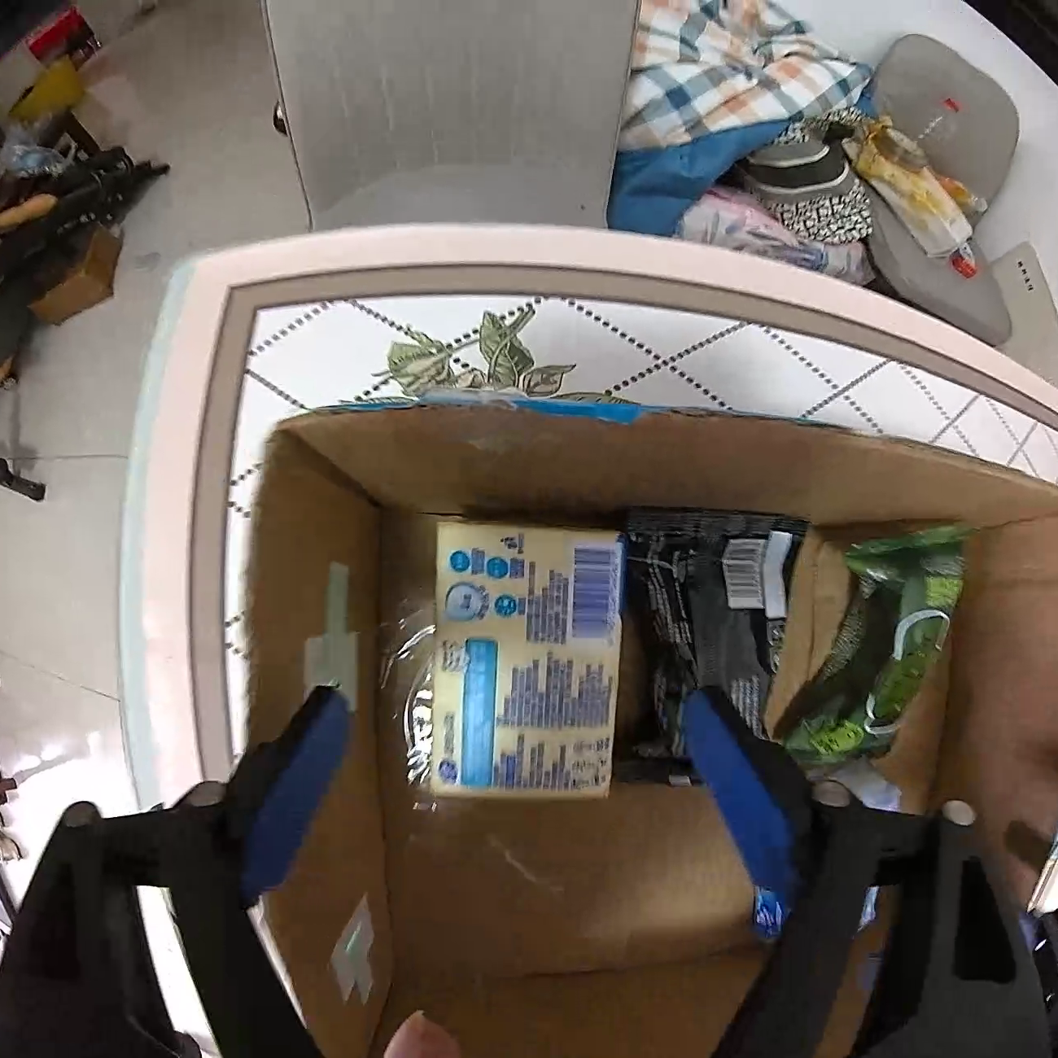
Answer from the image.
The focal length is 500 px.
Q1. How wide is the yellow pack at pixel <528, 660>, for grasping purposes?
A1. 5.6cm

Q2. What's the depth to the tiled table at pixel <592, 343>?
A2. 20.7cm

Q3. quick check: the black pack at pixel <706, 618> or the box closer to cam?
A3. the box

